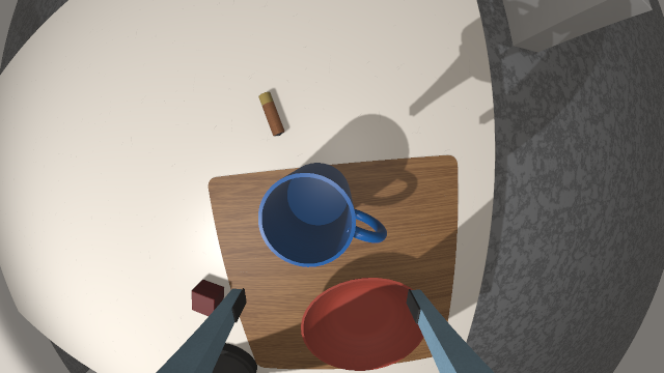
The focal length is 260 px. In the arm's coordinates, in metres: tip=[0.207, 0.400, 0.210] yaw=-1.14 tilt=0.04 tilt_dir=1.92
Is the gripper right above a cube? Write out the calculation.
Cube: at (206, 296)
Going straight down, the gripper lands at: (334, 202)
Gap right in the picture ≈ -0.166 m
Gap up in the picture ≈ -0.124 m
Picture right, in the arm's axes = (cos(yaw), sin(yaw)) = (cos(-1.14), sin(-1.14)) = (0.418, -0.909)
Picture up, in the arm's axes = (-sin(yaw), cos(yaw)) = (0.909, 0.418)
Move = gap right * picture right + gap up * picture up = -0.166 * (0.418, -0.909) + (-0.124) * (0.909, 0.418) = (-0.182, 0.099) m
Target = tip + move = (0.207, 0.400) + (-0.182, 0.099) = (0.025, 0.499) m
Distance to move = sqrt((-0.182)^2 + 0.099^2) = 0.207 m
Lined up (within 0.02 m)? 0.207 >= 0.02, so no
